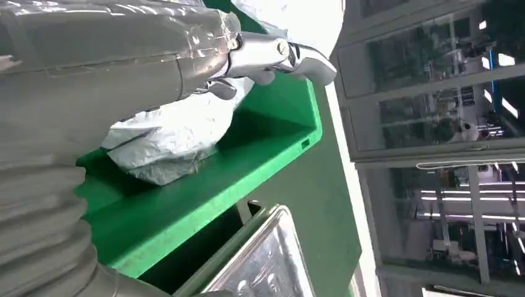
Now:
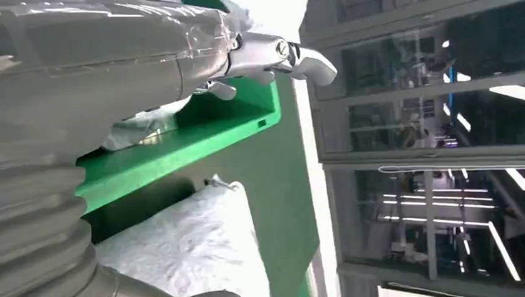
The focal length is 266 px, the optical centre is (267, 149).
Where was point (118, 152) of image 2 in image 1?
[167, 186]
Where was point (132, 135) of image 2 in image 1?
[180, 169]
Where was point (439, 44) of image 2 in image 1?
[475, 26]
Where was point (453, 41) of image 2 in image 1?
[491, 21]
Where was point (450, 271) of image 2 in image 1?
[504, 274]
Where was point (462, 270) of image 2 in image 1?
[517, 269]
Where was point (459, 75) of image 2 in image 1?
[502, 58]
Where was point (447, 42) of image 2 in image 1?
[484, 23]
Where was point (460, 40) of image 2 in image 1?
[502, 20]
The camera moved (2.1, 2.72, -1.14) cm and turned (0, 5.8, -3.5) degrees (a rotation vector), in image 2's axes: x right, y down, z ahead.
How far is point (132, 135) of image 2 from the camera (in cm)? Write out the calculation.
In image 1: (180, 169)
Lens distortion: small
With the camera's turn undone = (180, 169) rotated by (0, -5.8, 3.5) degrees = (148, 163)
Disparity in y = 163 - 135 = 28 px
Pixels from centre = 163 - 149 = 14 px
Depth = (focal length · move down - pixels from centre · move ahead) / disparity = (266 · 2.72 - 14 · (-1.14)) / 28 = (723.52 - (-15.96)) / 28 = 739.48 / 28 = 26.4 cm
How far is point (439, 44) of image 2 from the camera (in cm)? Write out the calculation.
In image 1: (475, 26)
Lens distortion: small
With the camera's turn undone = (475, 26) rotated by (0, -5.8, 3.5) degrees = (441, 46)
Disparity in x = 441 - 439 = 2 px, too small to triangulate
Depth ≈ 215.1 cm
